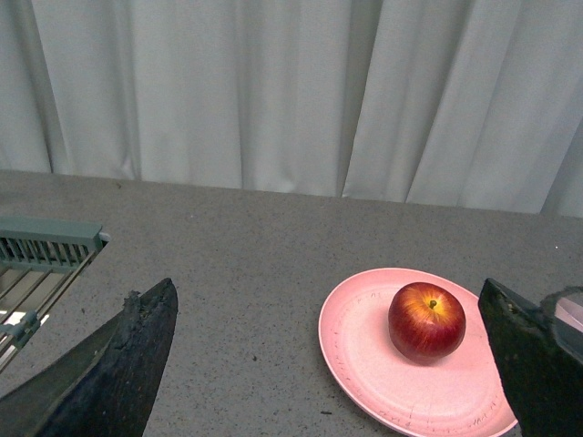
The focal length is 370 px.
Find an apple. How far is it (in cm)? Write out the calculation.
Position in the image: (425, 314)
Edge pixels: (408, 358), (443, 289)
Size in the image = sqrt((443 - 408)^2 + (358 - 289)^2) = 77 px
True size: about 8.4 cm
Distance from the camera = focal length * true size / size in the image = 370 * 8.4 / 77 = 40.4 cm
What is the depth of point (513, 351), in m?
0.085
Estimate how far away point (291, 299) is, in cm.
48.8
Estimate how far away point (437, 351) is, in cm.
37.1
